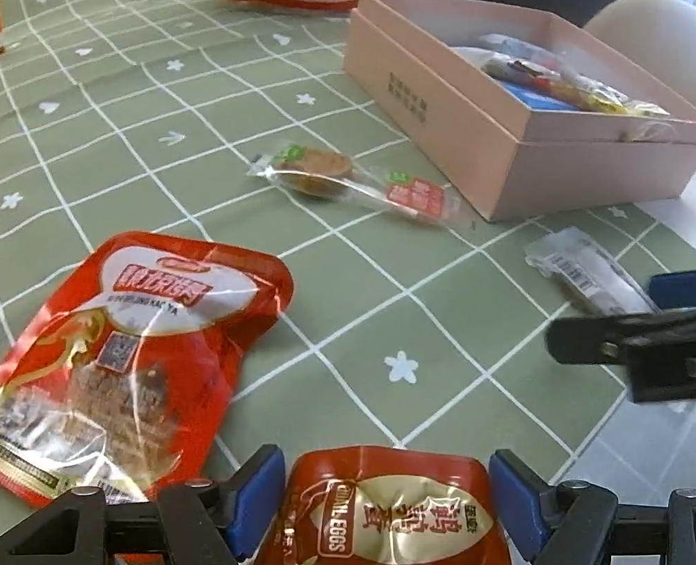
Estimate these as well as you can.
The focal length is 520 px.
The spot at [642, 267] appears at a camera distance of 10.3 inches.
Checking the spot at [51, 415] against the spot at [284, 372], the farther from the camera turns out to be the spot at [284, 372].
Between the spot at [172, 181] and the spot at [316, 306], the one more in the foreground is the spot at [316, 306].
Between the spot at [280, 365] and the spot at [150, 212], the one that lies farther from the camera is the spot at [150, 212].
The distance of the spot at [172, 181] from the spot at [280, 365] is about 5.1 inches.
The Euclidean distance from the spot at [316, 306] to the spot at [284, 372] measures 1.3 inches.
